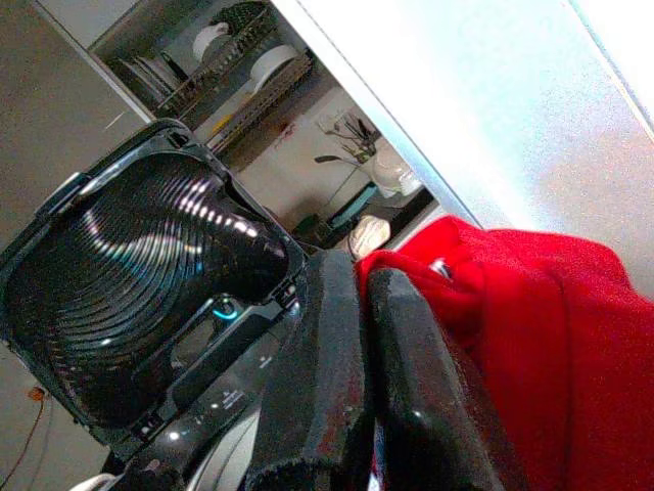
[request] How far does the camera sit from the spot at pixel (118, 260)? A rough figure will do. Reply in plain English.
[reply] The distance from the camera to the spot at pixel (118, 260) is 0.70 m.
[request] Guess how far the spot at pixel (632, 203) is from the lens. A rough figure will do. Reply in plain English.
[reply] The distance from the camera to the spot at pixel (632, 203) is 0.20 m.
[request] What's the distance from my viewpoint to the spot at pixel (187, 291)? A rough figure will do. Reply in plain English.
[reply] The distance between the camera and the spot at pixel (187, 291) comes out to 0.69 m.
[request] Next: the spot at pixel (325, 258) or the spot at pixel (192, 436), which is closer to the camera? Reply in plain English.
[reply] In this photo, of the spot at pixel (325, 258) and the spot at pixel (192, 436), the one closer to the camera is the spot at pixel (325, 258).
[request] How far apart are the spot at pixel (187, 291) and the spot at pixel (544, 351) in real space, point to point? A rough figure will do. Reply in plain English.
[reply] The spot at pixel (544, 351) lies at a distance from the spot at pixel (187, 291) of about 0.67 m.
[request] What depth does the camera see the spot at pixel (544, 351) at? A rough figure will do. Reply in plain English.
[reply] Along the camera's viewing axis, the spot at pixel (544, 351) is 0.09 m out.
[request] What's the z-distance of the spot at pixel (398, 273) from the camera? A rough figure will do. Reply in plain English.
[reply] From the viewpoint of this photo, the spot at pixel (398, 273) is 0.09 m away.
